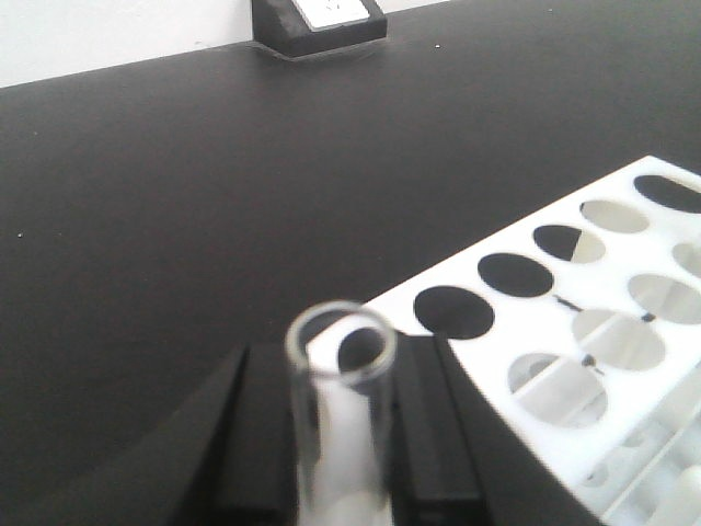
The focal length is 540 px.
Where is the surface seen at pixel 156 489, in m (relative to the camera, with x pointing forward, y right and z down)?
(0.065, -0.022, 0.030)

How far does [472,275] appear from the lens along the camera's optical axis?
0.171 metres

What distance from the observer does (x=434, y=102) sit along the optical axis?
1.728ft

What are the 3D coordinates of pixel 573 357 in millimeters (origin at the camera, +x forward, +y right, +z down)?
(144, 62, 31)

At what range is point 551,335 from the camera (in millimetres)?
150

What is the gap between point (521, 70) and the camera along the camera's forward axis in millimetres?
597

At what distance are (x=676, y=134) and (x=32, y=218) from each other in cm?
51.2

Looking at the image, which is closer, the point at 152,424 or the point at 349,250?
the point at 152,424

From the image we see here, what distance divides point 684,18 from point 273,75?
612 millimetres

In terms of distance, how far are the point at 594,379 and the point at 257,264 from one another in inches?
8.55

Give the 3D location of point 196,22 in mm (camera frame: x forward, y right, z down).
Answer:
(629, -164, -251)

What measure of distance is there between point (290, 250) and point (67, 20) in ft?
1.293

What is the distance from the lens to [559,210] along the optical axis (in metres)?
0.202

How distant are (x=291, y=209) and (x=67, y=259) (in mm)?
142

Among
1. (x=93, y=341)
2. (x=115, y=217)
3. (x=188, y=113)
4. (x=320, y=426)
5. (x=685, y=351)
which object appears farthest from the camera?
(x=188, y=113)

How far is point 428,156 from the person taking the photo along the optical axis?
439mm

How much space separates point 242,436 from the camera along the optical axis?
0.084 meters

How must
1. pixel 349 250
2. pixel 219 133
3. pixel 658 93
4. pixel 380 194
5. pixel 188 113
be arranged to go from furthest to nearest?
pixel 658 93 → pixel 188 113 → pixel 219 133 → pixel 380 194 → pixel 349 250

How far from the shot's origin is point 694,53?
643mm

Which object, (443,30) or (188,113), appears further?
(443,30)

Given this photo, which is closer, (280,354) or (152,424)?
(280,354)

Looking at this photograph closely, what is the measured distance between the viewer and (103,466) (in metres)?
0.218

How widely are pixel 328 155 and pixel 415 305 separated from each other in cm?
29.3
